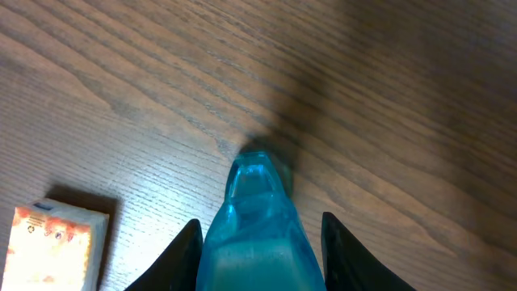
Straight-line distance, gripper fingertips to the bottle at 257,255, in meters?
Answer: Estimated at 0.011 m.
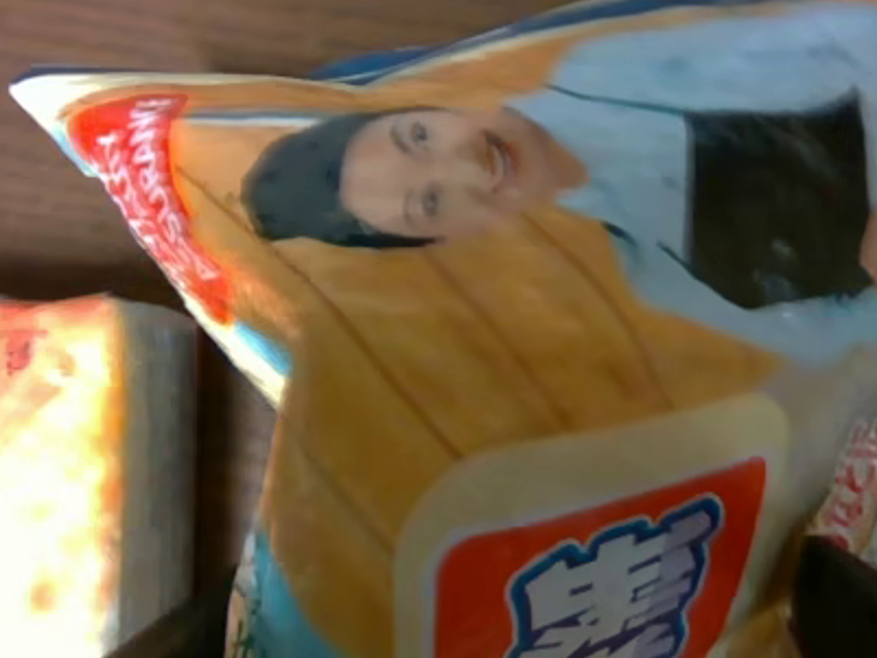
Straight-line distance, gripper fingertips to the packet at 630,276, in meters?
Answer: Estimated at 0.052 m.
